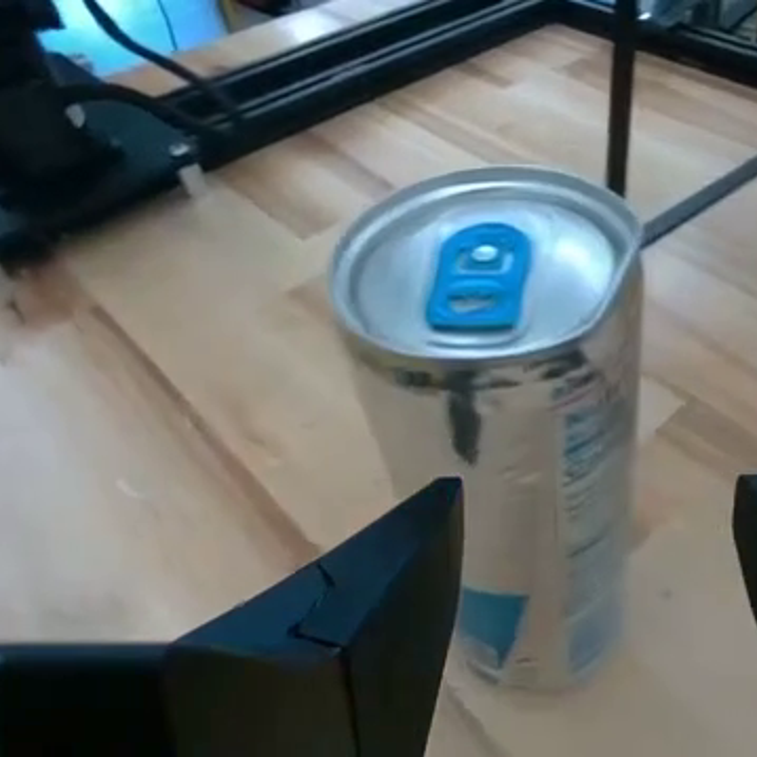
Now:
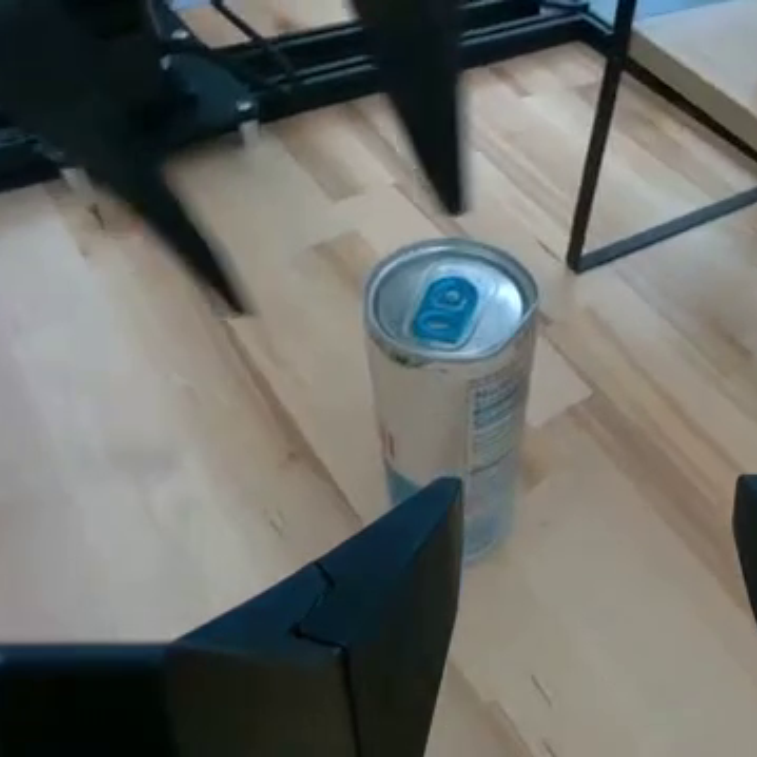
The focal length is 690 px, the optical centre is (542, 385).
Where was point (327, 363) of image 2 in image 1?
[326, 434]
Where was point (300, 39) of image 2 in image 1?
[243, 72]
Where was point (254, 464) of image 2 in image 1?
[243, 593]
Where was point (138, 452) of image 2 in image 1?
[79, 607]
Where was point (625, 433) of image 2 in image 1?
[743, 447]
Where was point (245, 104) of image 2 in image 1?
[181, 148]
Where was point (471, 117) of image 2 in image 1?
[449, 118]
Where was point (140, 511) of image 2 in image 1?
hidden
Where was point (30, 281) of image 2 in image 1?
out of view
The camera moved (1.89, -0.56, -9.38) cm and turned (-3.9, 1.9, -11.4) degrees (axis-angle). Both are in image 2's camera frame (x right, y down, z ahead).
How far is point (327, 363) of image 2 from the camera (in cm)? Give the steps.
In image 1: (326, 434)
Lens distortion: small
Corrected for the turn = (326, 434) rotated by (3.9, -1.9, 11.4) degrees = (300, 341)
Disparity in x = 300 − 327 = -27 px
Pixels from centre = 300 − 542 = -242 px
Depth = (focal length × move right − pixels from centre × move ahead) / disparity = (690 × 1.89 − (-242) × (-9.38)) / (-27) = (1304.1 − 2269.96) / (-27) = -965.86 / (-27) = 35.8 cm
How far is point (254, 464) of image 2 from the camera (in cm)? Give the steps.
In image 1: (243, 593)
Lens distortion: small
Corrected for the turn = (243, 593) rotated by (3.9, -1.9, 11.4) degrees = (189, 481)
Disparity in x = 189 − 254 = -65 px
Pixels from centre = 189 − 542 = -353 px
Depth = (focal length × move right − pixels from centre × move ahead) / disparity = (690 × 1.89 − (-353) × (-9.38)) / (-65) = (1304.1 − 3311.14) / (-65) = -2007.04 / (-65) = 30.9 cm
